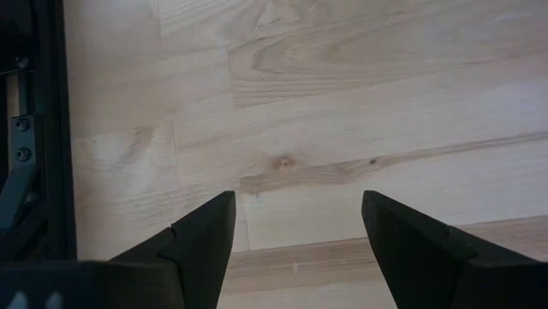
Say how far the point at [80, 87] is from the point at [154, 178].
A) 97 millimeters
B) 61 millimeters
A)
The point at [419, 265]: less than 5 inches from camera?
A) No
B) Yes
B)
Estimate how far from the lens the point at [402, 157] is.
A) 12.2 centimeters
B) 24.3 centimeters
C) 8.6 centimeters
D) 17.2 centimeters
D)
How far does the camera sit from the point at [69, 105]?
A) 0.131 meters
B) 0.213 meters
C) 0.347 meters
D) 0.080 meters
B)
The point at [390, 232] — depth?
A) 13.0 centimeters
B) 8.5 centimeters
B)
